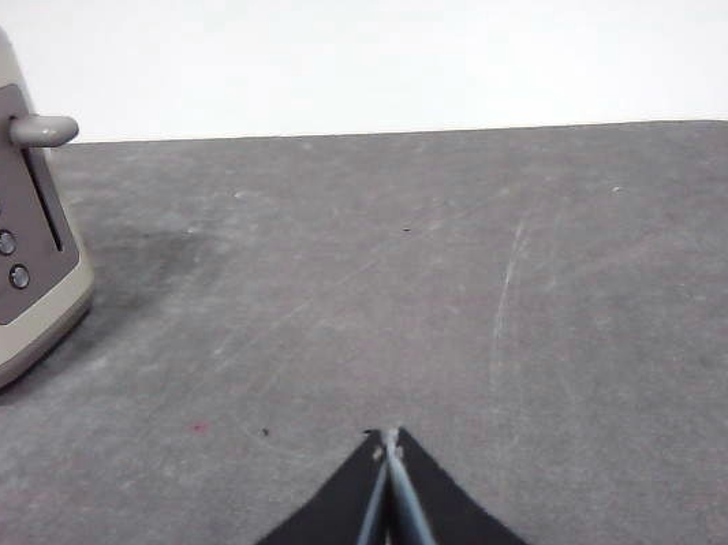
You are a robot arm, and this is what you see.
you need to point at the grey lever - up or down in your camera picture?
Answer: Up
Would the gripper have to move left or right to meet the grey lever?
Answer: Left
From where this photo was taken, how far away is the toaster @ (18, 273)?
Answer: 33.8 centimetres
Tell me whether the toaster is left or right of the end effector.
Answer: Left
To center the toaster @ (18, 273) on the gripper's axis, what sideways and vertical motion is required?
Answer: Left 20.3 centimetres, then down 2.4 centimetres
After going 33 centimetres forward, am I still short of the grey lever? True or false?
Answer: False
